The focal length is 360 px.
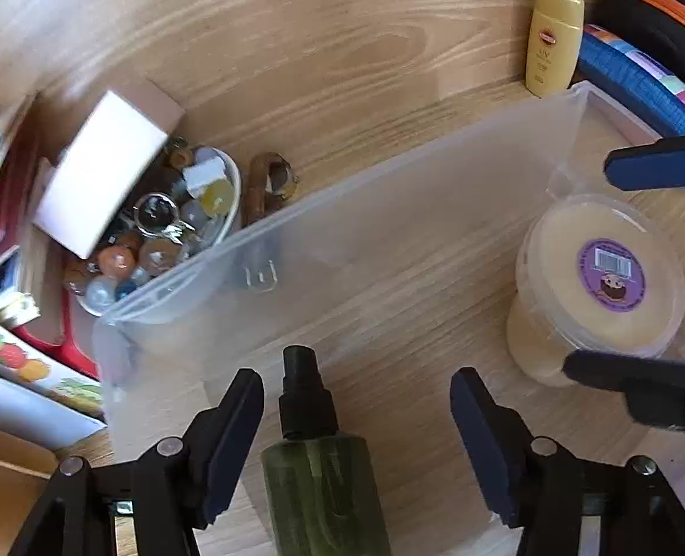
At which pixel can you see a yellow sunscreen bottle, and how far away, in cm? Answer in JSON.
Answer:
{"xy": [554, 43], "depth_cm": 20.6}

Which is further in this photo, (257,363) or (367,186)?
(257,363)

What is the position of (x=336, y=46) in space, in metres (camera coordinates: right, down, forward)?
(-0.005, -0.148, 0.199)

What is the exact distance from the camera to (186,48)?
159 millimetres

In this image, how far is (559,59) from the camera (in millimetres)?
215

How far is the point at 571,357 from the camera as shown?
0.09 m

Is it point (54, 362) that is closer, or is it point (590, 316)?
point (590, 316)

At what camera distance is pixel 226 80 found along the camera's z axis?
18.5 cm

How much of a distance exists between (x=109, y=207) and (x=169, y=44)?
0.10 meters

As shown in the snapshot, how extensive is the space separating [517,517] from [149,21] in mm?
245

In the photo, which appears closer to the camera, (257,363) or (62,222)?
(62,222)

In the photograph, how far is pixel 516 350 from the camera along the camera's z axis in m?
0.15

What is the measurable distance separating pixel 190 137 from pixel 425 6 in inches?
7.15

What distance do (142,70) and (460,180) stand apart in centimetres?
17.9

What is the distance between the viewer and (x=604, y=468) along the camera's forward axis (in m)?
0.06

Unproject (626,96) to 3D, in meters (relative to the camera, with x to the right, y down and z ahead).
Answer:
(0.220, -0.144, 0.192)

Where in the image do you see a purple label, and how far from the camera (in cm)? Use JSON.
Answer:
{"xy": [598, 282], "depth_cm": 10.0}

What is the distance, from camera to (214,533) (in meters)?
0.14

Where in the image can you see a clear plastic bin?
(300, 232)

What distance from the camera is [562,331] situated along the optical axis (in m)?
0.10

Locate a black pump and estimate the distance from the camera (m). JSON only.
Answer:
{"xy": [308, 415], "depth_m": 0.128}
